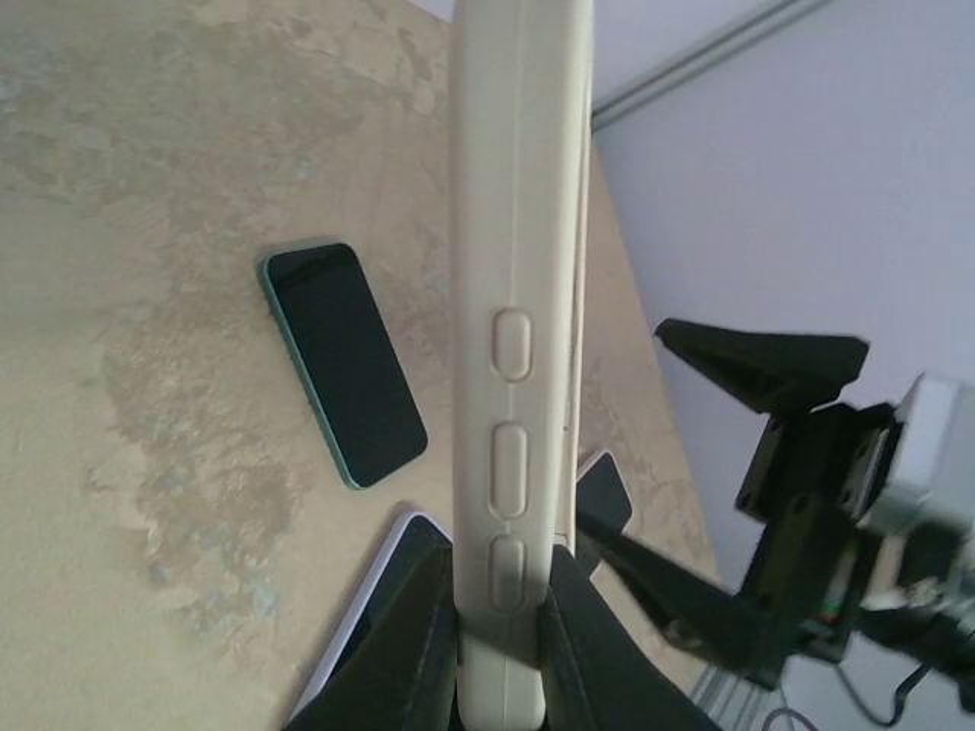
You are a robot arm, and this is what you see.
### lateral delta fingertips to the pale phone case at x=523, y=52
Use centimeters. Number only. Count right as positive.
0.2

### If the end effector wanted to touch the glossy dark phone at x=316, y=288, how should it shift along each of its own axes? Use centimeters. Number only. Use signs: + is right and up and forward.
[-10.8, -3.9, 26.9]

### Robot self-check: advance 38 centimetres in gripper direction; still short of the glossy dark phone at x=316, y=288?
no

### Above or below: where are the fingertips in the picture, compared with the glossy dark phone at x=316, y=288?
below

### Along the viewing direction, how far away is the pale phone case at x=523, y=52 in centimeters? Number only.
5.2

